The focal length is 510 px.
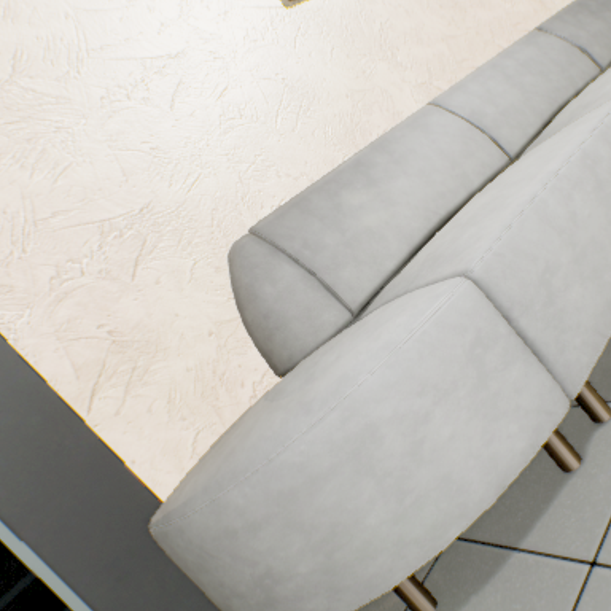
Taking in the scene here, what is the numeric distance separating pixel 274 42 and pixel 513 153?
1.22m

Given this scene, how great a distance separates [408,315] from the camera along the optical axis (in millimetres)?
1204

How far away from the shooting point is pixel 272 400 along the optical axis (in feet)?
4.50

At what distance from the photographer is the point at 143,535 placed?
163cm

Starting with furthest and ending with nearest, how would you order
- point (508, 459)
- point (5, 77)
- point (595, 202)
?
point (5, 77), point (595, 202), point (508, 459)

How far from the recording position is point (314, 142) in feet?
7.43

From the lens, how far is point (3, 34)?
192 centimetres

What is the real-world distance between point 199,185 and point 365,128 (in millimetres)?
873

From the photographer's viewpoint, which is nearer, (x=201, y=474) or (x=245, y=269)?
(x=201, y=474)

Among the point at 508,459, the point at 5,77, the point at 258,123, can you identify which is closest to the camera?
the point at 508,459

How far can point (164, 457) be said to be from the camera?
173 centimetres

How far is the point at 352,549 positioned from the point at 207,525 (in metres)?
0.36

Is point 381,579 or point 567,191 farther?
point 567,191

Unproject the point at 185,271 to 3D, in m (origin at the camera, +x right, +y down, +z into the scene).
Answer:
(-0.41, -0.13, 1.91)

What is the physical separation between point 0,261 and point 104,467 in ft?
2.32

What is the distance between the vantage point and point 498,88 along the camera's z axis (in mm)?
2479

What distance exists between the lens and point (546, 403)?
1.19 metres

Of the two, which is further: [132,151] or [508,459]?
[132,151]

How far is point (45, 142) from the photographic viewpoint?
6.12ft

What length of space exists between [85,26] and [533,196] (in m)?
1.78

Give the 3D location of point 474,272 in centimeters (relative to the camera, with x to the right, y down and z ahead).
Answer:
(43, -8, 122)

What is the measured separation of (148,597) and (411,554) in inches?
33.7

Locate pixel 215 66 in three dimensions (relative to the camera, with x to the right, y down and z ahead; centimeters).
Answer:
(-36, -101, 219)
